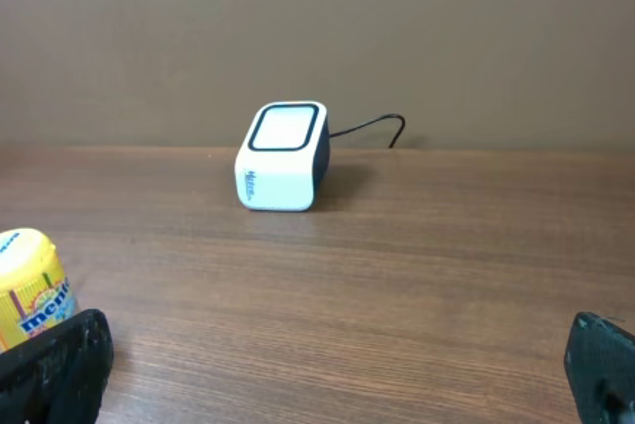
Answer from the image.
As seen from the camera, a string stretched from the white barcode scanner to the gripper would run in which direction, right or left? right
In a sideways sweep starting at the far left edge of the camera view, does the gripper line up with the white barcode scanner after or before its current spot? before
